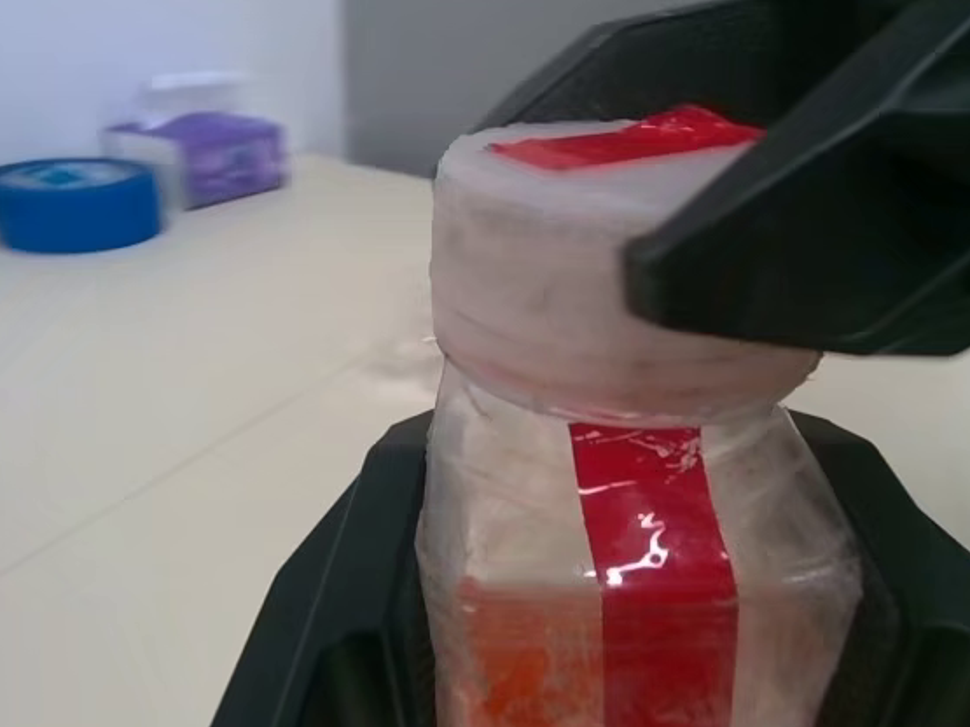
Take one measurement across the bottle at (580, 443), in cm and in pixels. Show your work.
Real span ≈ 3.7 cm
Edges: (430, 443), (803, 443)
Span in the image = 803 - 430 = 373 px
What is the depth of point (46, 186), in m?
0.483
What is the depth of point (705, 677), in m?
0.061
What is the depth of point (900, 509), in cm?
6.8
